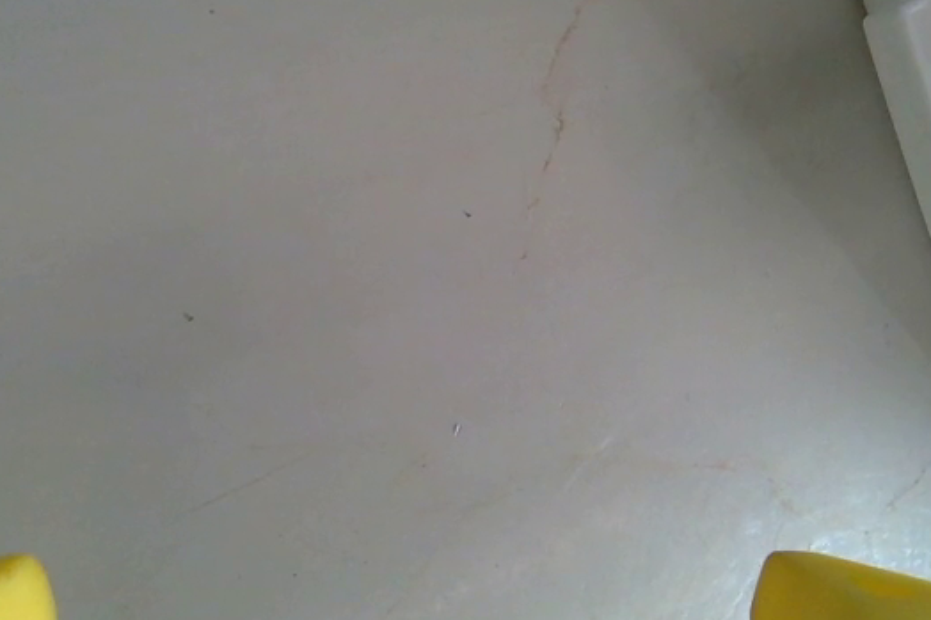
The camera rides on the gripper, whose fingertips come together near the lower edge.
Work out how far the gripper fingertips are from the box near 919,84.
I estimate 0.126 m.
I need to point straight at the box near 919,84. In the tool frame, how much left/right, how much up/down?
Go 0.093 m to the right and 0.058 m up.
